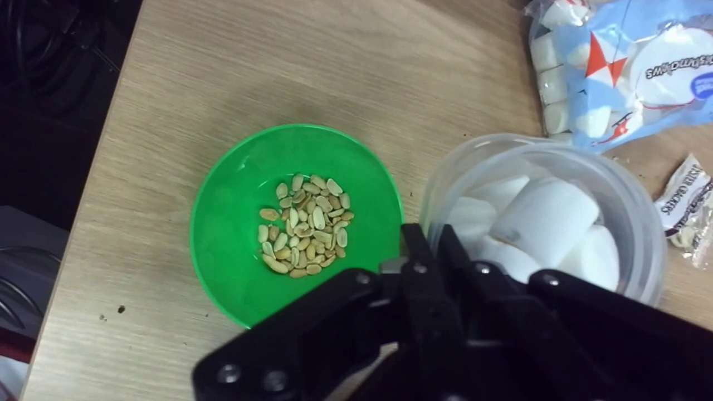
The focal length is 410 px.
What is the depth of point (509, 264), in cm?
14.8
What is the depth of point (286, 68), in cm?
34.5
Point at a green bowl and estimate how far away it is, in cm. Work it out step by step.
Position in the image: (310, 149)
Endpoints: (192, 257), (387, 171)
Size in pixels = sqrt((387 - 192)**2 + (257 - 171)**2) = 213 px
Real size ~ 15.8 cm
Depth = focal length * real size / size in pixels = 410 * 15.8 / 213 = 30.4 cm
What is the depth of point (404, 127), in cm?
37.7
